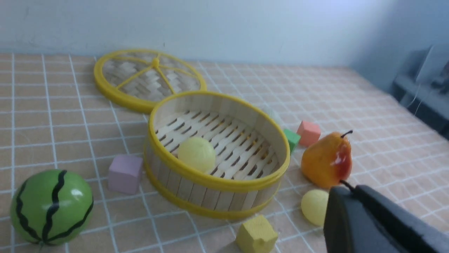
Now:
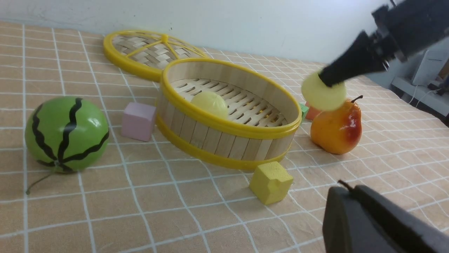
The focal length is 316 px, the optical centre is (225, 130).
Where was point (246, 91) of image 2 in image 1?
[237, 121]
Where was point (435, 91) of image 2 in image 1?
[439, 90]
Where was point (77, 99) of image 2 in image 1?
[60, 176]
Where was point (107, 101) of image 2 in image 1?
[96, 147]
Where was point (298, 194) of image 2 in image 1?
[284, 245]
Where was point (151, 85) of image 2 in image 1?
[142, 119]
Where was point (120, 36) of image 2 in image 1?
[111, 60]
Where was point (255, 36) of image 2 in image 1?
[251, 46]
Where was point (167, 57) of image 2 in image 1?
[158, 86]
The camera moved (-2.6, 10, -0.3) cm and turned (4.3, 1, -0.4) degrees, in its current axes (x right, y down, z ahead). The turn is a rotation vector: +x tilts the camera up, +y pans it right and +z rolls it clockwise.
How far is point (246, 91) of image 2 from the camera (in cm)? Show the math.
In image 1: (237, 121)
Lens distortion: small
Corrected for the turn = (237, 121) rotated by (-4.3, -1, 0.4) degrees = (231, 145)
Parallax in y = 145 − 91 = 54 px
Pixels from centre = 145 − 130 = 15 px
Depth = (focal length × move down − pixels from centre × move ahead) / parallax = (316 × 10 − 15 × (-0.3)) / 54 = (3160 − (-4.5)) / 54 = 3164.5 / 54 = 58.6 cm
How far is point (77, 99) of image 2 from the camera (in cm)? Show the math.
In image 1: (60, 176)
Lens distortion: small
Corrected for the turn = (60, 176) rotated by (-4.3, -1, 0.4) degrees = (50, 200)
Parallax in y = 200 − 99 = 101 px
Pixels from centre = 200 − 130 = 70 px
Depth = (focal length × move down − pixels from centre × move ahead) / parallax = (316 × 10 − 70 × (-0.3)) / 101 = (3160 − (-21)) / 101 = 3181 / 101 = 31.5 cm
